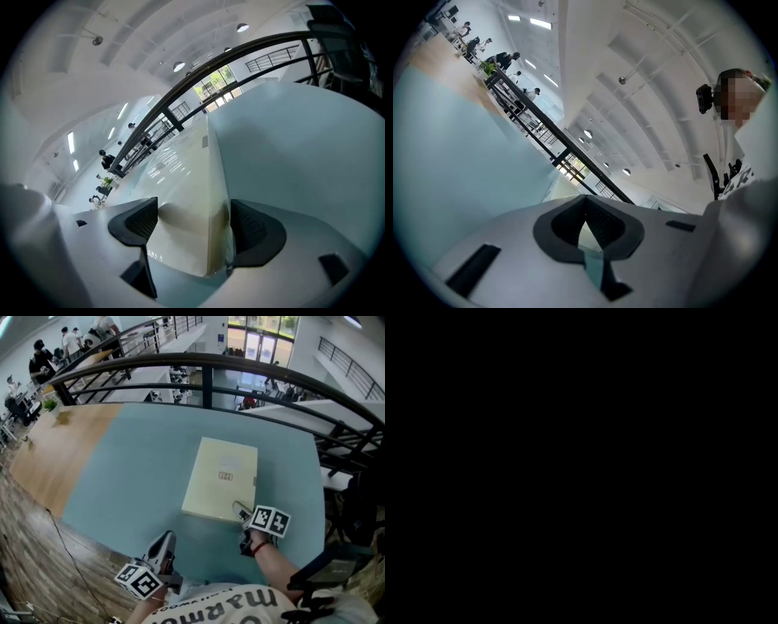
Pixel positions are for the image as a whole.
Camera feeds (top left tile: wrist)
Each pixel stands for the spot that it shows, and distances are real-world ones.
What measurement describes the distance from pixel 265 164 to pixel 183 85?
65.7cm

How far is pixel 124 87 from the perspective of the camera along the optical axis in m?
2.10

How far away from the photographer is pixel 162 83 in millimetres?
4407

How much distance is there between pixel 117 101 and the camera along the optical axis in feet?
6.18

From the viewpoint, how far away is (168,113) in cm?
67.3

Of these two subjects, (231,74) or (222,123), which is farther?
(231,74)

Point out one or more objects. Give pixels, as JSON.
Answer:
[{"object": "box", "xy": [186, 198]}]

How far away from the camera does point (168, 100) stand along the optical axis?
597 mm

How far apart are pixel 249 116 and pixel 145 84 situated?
4601 millimetres

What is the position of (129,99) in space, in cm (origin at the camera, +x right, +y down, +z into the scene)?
(-200.2, -172.9, 226.1)

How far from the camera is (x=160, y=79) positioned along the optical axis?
4.33 m

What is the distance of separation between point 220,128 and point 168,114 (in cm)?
52.4

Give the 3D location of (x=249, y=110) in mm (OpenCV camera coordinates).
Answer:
(192, -149, 262)

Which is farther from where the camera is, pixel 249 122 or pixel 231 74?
pixel 231 74

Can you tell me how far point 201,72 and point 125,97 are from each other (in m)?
2.94

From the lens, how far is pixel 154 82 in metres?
3.77

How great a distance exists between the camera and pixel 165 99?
1.939 feet

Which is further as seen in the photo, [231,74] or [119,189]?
[231,74]
